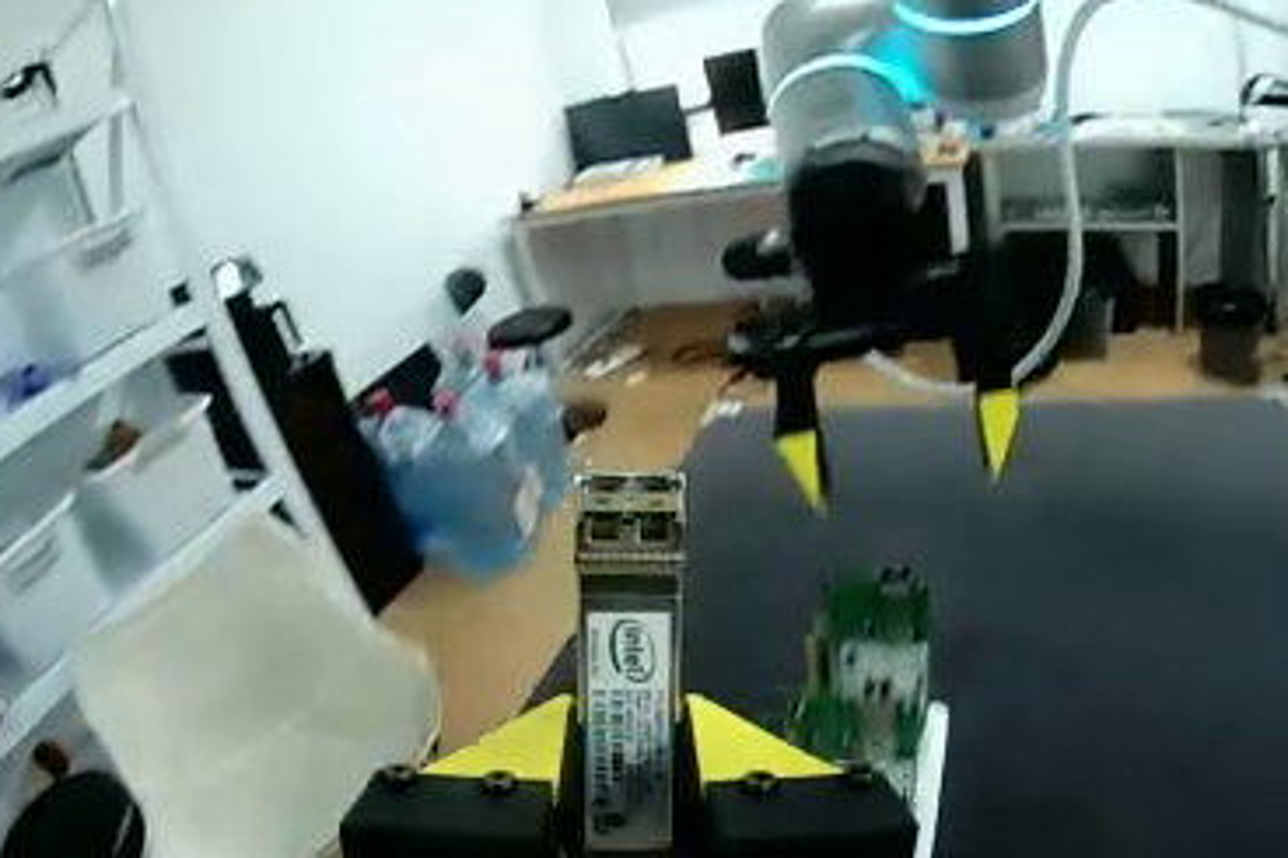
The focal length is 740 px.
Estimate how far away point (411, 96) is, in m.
2.477
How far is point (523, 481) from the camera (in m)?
2.077
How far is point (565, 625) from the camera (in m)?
1.757
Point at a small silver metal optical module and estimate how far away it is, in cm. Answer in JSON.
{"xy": [628, 667], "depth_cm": 11.2}
